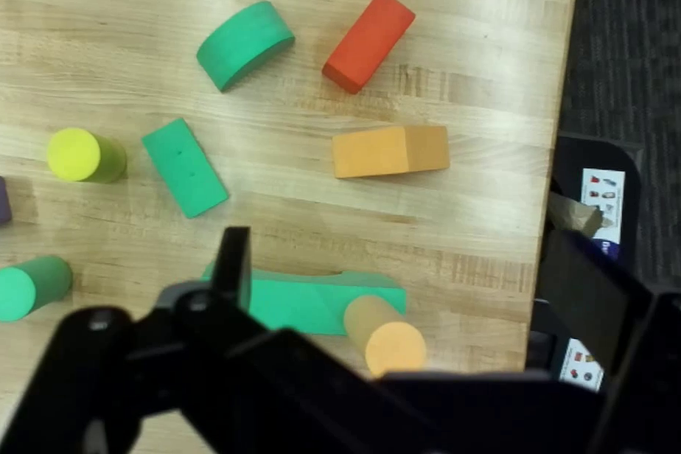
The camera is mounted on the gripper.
Which way would you flick the small arch near 245,43, left or right from the camera's view, to widen its gap to the orange cylinder near 395,348? Answer: left
If a push sent the orange wedge sliding away from the small arch near 245,43, which direction would it head from the camera's viewpoint, left or right? Answer: right
If the orange wedge were turned to face toward the yellow cylinder near 82,155, which way would it face in the image, left or right? Answer: left
In a top-to-bottom list of what's in the photo, would the red block near 369,42 be placed ahead of the orange cylinder near 395,348? Answer: yes
Which sideways nudge to the yellow cylinder near 82,155 is the risky one with the orange cylinder near 395,348 nearby, left or right from the camera's view? Answer: right
A caption banner slides in from one edge of the photo. From which edge, bottom or top, must it come to cover the orange cylinder near 395,348 before the orange wedge? Answer: bottom
